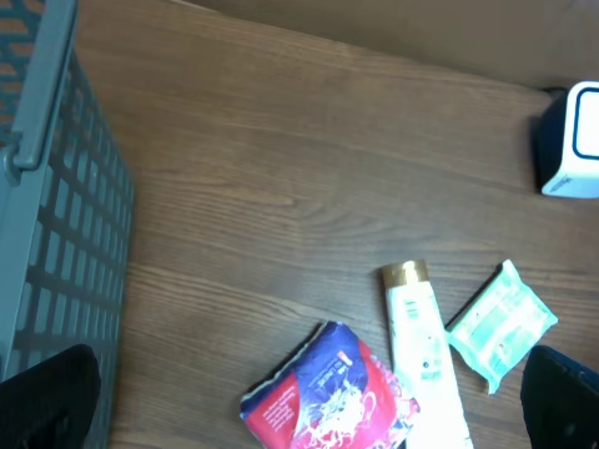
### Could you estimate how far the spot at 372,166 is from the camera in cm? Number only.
52.6

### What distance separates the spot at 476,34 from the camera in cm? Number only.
52.8

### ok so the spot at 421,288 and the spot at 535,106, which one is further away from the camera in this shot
spot at 535,106

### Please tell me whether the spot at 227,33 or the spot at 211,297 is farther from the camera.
spot at 227,33

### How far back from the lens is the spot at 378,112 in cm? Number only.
55.2

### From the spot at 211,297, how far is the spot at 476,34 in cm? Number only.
47.6

